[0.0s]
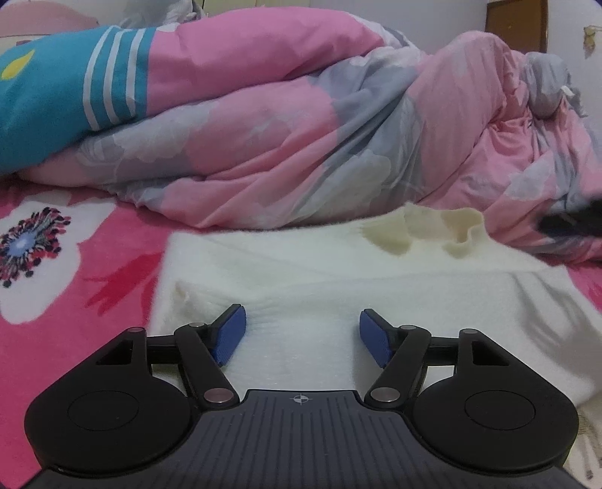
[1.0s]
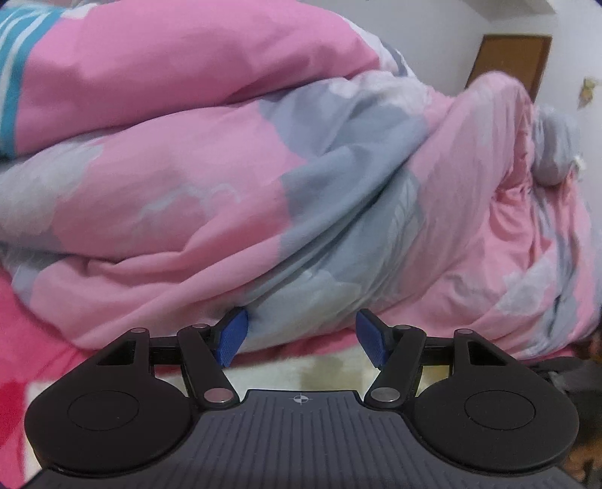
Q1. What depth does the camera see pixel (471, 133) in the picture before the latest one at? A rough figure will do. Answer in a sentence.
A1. Pixel (471, 133) in the picture before the latest one lies at roughly 29 centimetres from the camera.

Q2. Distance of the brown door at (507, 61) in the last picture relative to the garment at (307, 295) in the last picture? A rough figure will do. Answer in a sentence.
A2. The 3D distance between the garment at (307, 295) in the last picture and the brown door at (507, 61) in the last picture comes to 272 centimetres.

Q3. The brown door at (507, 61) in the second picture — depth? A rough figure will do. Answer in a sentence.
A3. The brown door at (507, 61) in the second picture is at a depth of 150 centimetres.

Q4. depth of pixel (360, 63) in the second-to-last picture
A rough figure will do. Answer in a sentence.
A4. The range from the camera to pixel (360, 63) in the second-to-last picture is 30 centimetres.

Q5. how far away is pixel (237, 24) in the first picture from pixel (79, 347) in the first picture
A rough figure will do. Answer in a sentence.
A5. The Euclidean distance from pixel (79, 347) in the first picture to pixel (237, 24) in the first picture measures 37 centimetres.

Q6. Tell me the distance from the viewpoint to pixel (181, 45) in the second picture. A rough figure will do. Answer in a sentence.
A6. The camera's distance to pixel (181, 45) in the second picture comes out to 15 centimetres.

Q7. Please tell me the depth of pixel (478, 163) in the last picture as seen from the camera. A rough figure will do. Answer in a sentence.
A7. The image puts pixel (478, 163) in the last picture at a depth of 21 centimetres.

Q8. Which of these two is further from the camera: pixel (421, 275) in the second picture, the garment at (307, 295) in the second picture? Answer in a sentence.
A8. Between pixel (421, 275) in the second picture and the garment at (307, 295) in the second picture, the more distant from the lens is pixel (421, 275) in the second picture.

